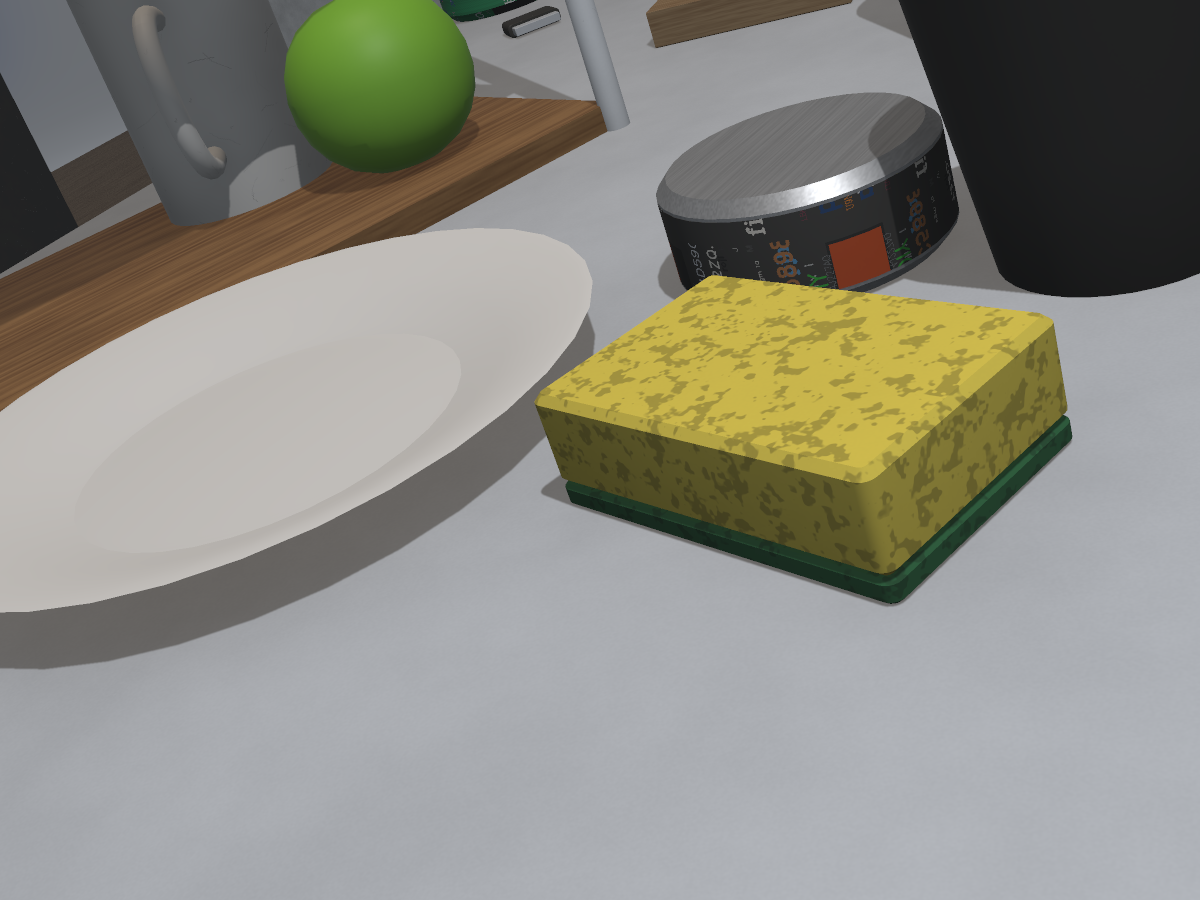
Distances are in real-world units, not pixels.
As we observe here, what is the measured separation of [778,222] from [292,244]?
25.5 cm

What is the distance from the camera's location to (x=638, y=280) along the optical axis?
1.475 feet

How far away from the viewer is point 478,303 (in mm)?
446

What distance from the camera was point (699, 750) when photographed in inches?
9.77

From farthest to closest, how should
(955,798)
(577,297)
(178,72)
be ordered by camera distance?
(178,72)
(577,297)
(955,798)

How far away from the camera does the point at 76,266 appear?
641 millimetres

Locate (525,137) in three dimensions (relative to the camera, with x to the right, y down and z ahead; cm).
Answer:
(-3.2, -13.3, 59.9)

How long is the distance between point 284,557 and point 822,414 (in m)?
0.154

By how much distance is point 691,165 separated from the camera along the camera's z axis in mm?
420

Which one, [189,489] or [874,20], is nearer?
[189,489]

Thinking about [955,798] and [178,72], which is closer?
[955,798]

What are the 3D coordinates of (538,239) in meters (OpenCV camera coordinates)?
(-0.020, -0.068, 0.451)

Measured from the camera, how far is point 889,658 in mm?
254

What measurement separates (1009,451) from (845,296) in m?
0.058

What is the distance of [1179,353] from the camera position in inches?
12.35

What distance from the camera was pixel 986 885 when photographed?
0.204 metres

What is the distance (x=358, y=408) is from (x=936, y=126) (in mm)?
185
